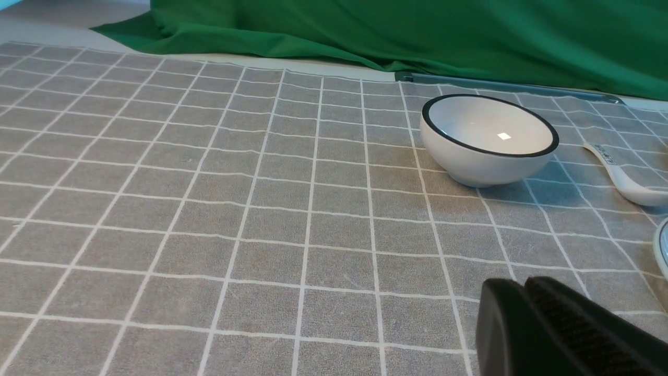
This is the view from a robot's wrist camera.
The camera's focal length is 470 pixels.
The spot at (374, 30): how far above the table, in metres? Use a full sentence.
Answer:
The spot at (374, 30) is 0.047 m above the table.
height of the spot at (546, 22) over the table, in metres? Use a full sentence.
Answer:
Relative to the table, the height of the spot at (546, 22) is 0.079 m.
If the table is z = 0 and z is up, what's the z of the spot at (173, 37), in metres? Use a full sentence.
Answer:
The spot at (173, 37) is 0.020 m above the table.
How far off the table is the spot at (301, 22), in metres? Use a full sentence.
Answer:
Measured up from the table, the spot at (301, 22) is at 0.046 m.
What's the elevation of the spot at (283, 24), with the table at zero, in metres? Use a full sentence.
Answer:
Measured up from the table, the spot at (283, 24) is at 0.039 m.
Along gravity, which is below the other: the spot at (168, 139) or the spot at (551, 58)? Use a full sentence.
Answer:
Of the spot at (168, 139) and the spot at (551, 58), the spot at (168, 139) is lower.
